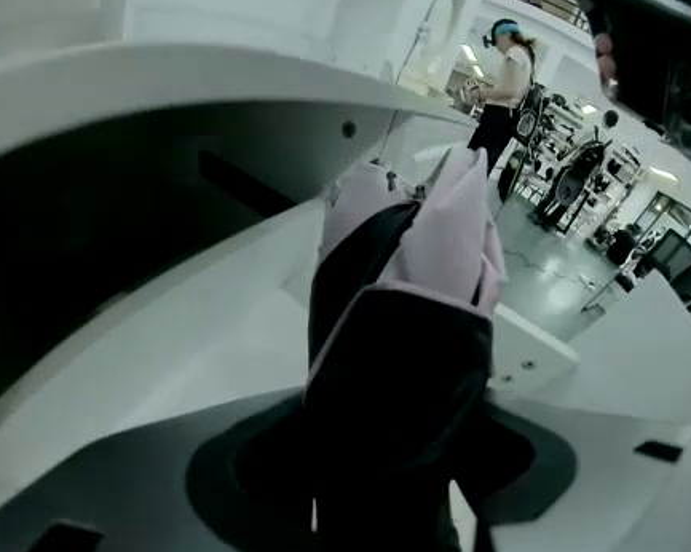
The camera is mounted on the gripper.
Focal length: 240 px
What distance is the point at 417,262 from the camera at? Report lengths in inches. It's about 3.0 inches away.
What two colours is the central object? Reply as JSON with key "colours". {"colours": ["black", "pink"]}
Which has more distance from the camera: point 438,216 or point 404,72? Point 404,72.
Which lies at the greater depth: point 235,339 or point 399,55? Point 399,55, by depth.
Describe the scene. A black and pale pink fabric-like object, possibly a covered gripper, fills the centre of the view, next to a curved white structure with a dark interior. In the tilted background, a person with a head-mounted device and a blue headband stands in a bright room. Behind them are shelves and assorted equipment.
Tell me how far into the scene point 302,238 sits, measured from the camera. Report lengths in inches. Somewhere near 8.7 inches.
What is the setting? It is a bright indoor room that looks like a lab or workshop.
